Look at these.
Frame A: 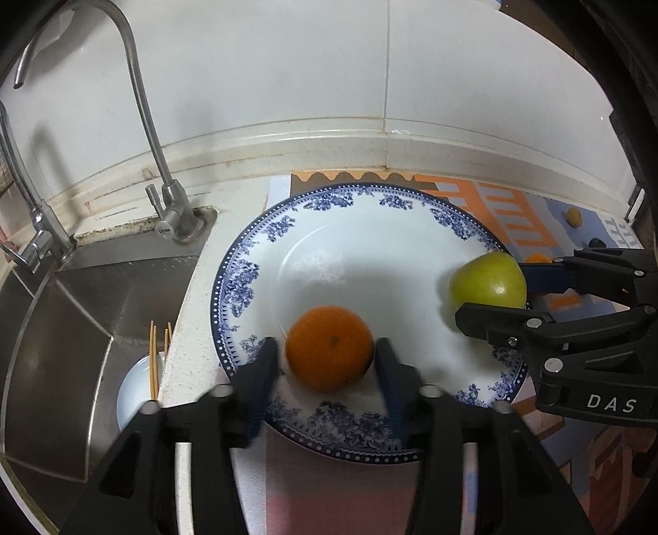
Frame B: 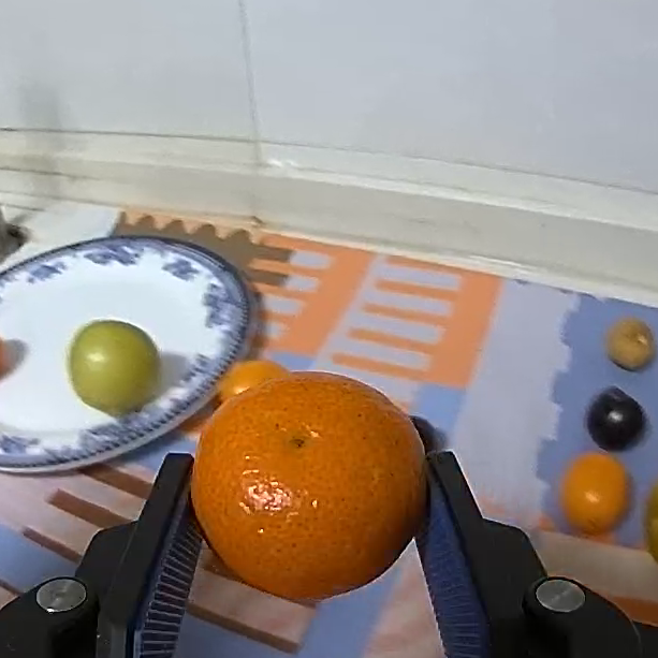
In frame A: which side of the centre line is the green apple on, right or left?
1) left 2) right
2
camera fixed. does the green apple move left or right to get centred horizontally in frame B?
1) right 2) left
1
